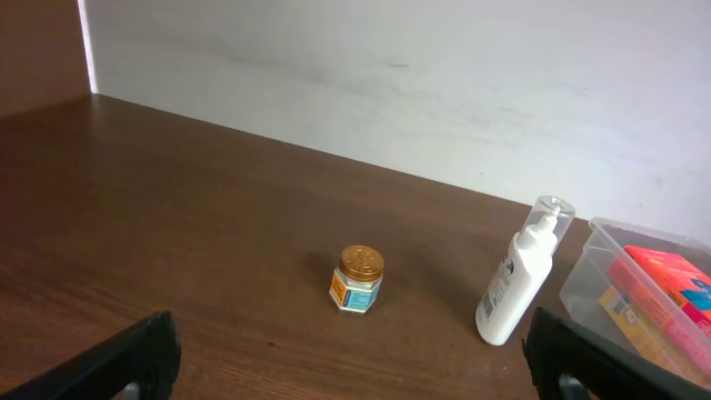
### Which side edge of the image is the white bottle seen at (524, 268) close to, right or left?
Right.

### If the container seen at (616, 301) must leave the photo by the nearest side, which way does it travel, right or left?
Right.

### Is the white bottle seen at (524, 268)'s pixel x-coordinate greater than half the image width?
Yes.

### If you faced the camera, which of your ears, left or right, would be nearer to the container seen at (616, 301)?
Left.

